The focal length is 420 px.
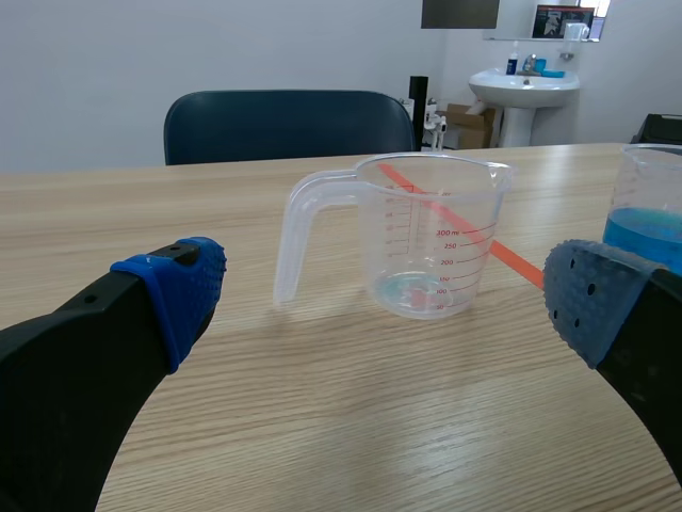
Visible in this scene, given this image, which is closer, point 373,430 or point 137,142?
point 373,430

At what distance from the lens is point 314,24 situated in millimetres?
1412

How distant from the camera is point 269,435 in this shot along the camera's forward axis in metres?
0.18

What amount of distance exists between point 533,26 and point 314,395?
9.509 ft

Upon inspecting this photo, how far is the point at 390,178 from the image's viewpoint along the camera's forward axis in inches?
11.40

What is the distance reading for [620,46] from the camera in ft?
7.86

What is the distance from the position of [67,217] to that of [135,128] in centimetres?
83.3

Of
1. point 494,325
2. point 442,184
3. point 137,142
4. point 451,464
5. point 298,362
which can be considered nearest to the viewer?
point 451,464

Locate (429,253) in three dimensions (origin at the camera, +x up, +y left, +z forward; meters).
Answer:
(0.006, -0.047, 0.233)

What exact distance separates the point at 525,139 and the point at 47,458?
2.81 m

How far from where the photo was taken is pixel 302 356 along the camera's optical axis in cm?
23.3

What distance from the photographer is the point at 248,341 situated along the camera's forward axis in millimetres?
243

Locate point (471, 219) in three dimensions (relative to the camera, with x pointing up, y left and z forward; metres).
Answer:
(0.024, -0.067, 0.222)

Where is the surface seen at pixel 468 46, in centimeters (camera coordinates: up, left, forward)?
(124.5, -70.8, 238.1)

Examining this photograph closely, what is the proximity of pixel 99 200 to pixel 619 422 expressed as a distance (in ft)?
1.58

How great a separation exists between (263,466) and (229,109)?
0.65 metres

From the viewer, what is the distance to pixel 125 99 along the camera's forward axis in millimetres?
1063

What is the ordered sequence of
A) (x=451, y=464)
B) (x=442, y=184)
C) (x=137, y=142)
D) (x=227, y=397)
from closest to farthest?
(x=451, y=464), (x=227, y=397), (x=442, y=184), (x=137, y=142)

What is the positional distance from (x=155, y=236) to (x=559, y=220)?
39.5cm

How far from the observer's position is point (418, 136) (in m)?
2.08

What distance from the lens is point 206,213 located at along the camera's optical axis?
0.42m

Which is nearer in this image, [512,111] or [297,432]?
[297,432]

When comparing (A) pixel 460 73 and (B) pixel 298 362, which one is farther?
(A) pixel 460 73
